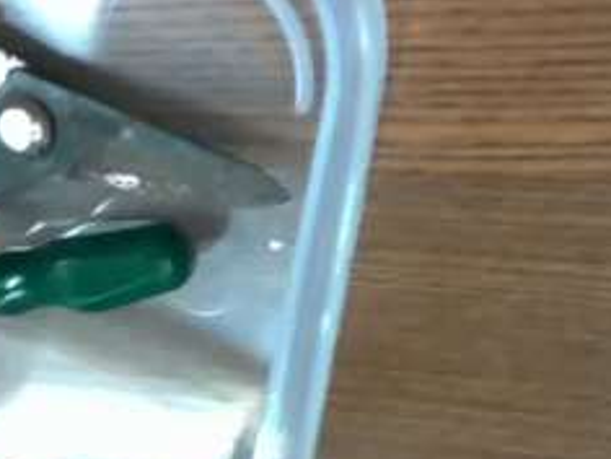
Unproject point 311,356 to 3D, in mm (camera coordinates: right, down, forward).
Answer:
(1, 31, 204)

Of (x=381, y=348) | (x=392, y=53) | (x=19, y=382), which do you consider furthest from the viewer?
(x=19, y=382)

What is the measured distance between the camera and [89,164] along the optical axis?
187 mm

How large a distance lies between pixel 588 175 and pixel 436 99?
0.117 ft

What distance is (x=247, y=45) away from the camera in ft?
0.60

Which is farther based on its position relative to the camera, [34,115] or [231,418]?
[231,418]

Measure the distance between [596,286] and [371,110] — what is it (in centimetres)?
6.3

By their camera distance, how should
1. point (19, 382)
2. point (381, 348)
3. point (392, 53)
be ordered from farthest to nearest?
point (19, 382), point (381, 348), point (392, 53)

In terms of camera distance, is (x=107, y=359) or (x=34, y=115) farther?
(x=107, y=359)

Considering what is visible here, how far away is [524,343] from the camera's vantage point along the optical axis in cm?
19.3

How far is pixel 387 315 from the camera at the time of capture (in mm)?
197

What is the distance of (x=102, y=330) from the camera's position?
212 millimetres

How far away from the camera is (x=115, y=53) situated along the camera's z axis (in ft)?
0.62

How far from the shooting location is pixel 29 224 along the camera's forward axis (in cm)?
19.9

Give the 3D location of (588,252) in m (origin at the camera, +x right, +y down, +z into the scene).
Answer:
(0.061, 0.005, 0.183)

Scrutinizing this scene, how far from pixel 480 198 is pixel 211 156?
0.194 feet

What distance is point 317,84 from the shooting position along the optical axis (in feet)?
0.60

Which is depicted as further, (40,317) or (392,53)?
(40,317)

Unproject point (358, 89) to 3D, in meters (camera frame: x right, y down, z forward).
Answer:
(0.011, -0.029, 0.181)

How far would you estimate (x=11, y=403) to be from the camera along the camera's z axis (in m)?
0.23

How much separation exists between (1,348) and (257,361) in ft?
0.23

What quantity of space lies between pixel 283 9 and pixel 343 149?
0.03m

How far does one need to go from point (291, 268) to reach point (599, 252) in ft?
0.22
